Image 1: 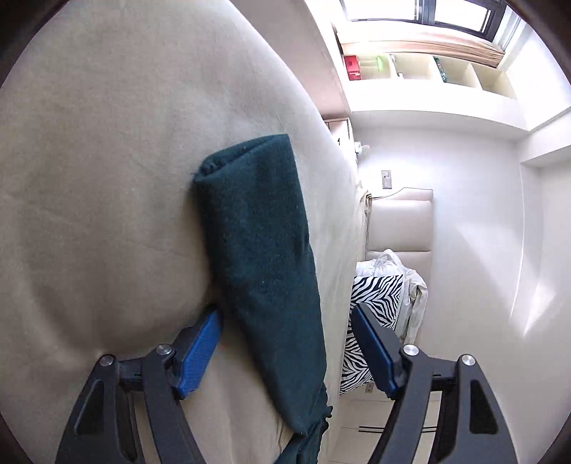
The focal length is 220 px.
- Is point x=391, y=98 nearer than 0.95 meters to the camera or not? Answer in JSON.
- {"estimate": false}
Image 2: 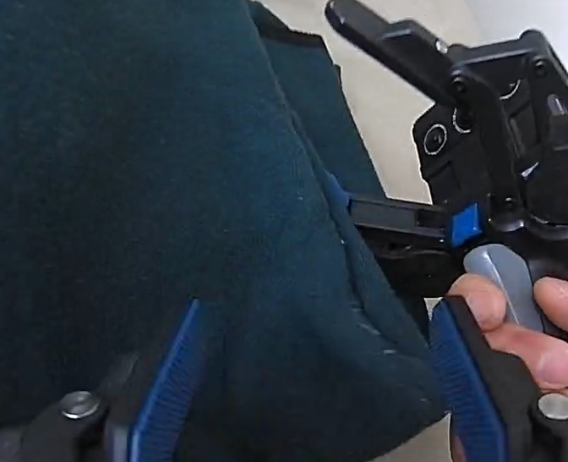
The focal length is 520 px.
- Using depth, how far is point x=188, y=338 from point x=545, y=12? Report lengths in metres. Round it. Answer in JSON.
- {"estimate_m": 1.7}
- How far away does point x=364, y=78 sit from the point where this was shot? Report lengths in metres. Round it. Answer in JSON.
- {"estimate_m": 0.4}
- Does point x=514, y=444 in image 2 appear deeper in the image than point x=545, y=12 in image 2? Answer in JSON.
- {"estimate": false}
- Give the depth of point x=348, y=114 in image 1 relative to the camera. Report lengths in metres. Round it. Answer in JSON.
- {"estimate_m": 1.5}
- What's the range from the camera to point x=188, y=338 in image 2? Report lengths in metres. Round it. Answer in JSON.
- {"estimate_m": 0.1}
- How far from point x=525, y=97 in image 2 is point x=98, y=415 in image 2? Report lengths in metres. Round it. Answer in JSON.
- {"estimate_m": 0.2}
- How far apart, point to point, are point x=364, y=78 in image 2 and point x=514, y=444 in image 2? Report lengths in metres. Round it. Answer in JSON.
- {"estimate_m": 0.4}
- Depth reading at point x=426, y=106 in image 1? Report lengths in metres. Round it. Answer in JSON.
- {"estimate_m": 1.3}
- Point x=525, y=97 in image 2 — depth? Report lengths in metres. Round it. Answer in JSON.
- {"estimate_m": 0.2}
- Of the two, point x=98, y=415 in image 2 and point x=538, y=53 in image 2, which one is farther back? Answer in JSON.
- {"estimate": "point x=538, y=53 in image 2"}
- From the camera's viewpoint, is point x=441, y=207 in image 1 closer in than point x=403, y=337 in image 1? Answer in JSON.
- {"estimate": false}
